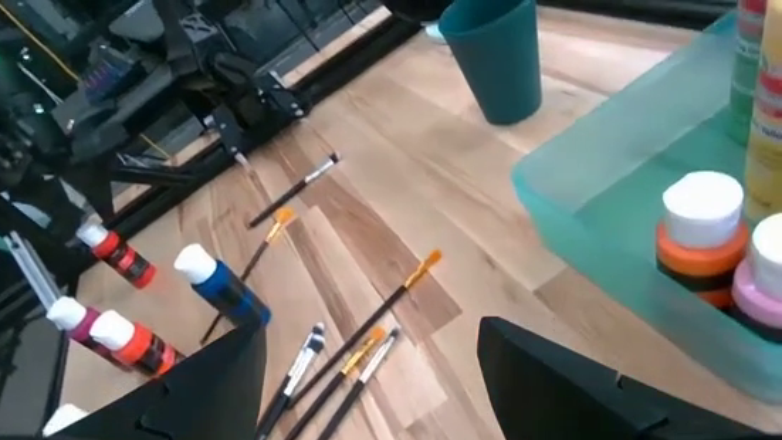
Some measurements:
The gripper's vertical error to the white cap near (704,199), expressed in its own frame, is 0.010 m up.
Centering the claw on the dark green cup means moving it 0.110 m right and 0.098 m up.
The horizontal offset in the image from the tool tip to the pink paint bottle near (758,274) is 0.152 m right.
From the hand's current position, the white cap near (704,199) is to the right.
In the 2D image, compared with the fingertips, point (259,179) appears higher.
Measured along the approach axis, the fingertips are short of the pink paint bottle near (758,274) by 0.065 m.
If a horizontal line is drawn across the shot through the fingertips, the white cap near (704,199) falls above it.
